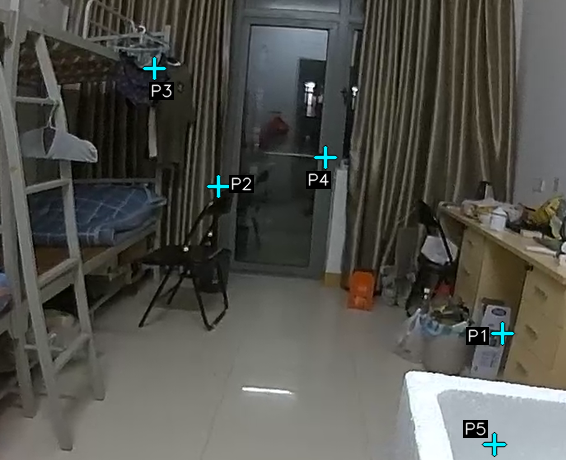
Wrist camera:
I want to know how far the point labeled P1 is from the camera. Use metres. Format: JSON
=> {"answer_m": 2.32}
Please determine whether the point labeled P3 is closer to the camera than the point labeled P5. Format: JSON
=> {"answer": false}
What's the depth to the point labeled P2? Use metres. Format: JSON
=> {"answer_m": 3.74}
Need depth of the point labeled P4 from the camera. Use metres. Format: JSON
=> {"answer_m": 3.72}
